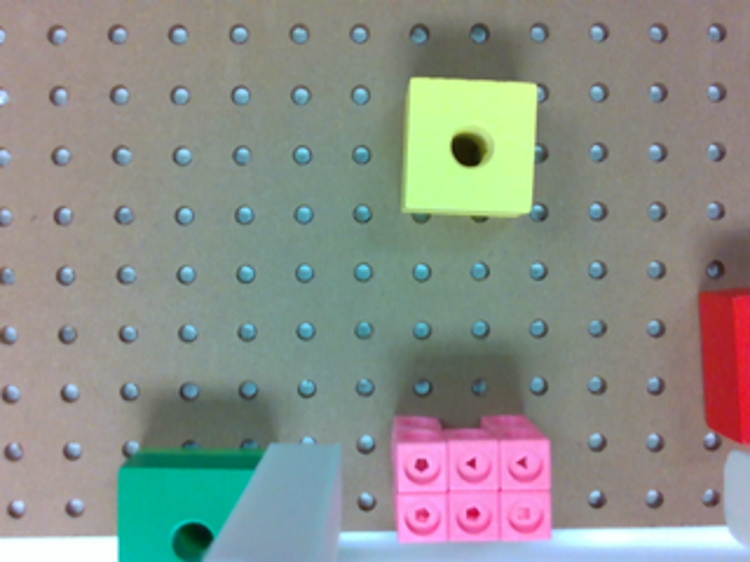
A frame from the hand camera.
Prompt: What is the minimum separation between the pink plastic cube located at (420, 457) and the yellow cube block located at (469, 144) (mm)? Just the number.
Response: 85

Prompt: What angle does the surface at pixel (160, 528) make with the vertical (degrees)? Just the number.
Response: 87

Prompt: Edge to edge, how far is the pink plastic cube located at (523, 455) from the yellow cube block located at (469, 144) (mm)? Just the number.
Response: 84

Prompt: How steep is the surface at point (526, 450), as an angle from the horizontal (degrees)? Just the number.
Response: 12

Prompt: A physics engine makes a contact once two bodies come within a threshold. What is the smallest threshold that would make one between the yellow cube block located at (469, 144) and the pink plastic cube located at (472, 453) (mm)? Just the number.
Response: 84

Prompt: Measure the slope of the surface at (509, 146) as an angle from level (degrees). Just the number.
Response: 2

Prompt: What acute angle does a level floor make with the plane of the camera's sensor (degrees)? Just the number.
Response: 3

